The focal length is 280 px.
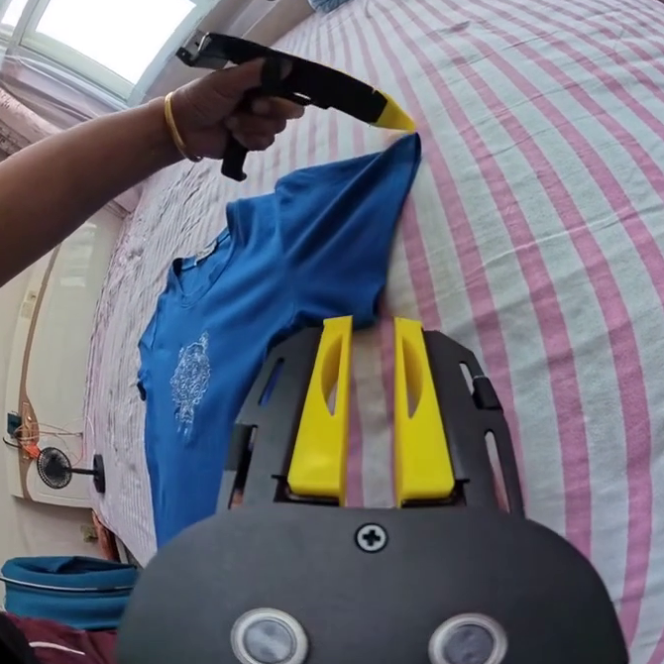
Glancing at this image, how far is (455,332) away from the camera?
0.145 metres

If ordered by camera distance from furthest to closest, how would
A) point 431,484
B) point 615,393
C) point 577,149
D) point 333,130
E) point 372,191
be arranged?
point 333,130 > point 372,191 > point 577,149 > point 615,393 > point 431,484

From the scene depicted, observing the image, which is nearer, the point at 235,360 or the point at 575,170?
the point at 575,170

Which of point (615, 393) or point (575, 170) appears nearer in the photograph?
point (615, 393)

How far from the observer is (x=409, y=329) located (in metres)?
0.106

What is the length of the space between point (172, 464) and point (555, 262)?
1.623 ft

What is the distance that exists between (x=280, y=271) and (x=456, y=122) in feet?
0.681

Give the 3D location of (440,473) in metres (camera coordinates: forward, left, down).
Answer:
(0.059, -0.026, 0.035)

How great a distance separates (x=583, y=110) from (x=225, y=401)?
41.4 centimetres

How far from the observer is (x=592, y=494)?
0.261 feet

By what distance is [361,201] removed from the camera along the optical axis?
21.5 centimetres

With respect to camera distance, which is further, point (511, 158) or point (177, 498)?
point (177, 498)

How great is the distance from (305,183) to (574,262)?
25.3 centimetres

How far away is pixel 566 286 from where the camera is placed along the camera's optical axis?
108 mm

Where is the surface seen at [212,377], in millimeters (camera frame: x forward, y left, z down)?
(311, 141, 53)

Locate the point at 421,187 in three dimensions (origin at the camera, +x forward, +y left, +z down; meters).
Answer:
(0.183, -0.065, -0.109)

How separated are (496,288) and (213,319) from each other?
1.045 ft

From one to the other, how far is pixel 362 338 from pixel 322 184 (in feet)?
0.548

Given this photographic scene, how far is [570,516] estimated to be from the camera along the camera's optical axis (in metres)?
0.083

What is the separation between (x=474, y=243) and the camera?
148 millimetres

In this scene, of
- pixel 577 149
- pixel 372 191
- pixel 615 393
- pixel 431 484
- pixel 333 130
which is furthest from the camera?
pixel 333 130

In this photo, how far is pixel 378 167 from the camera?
0.686 ft

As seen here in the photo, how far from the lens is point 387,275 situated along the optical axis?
0.185 m
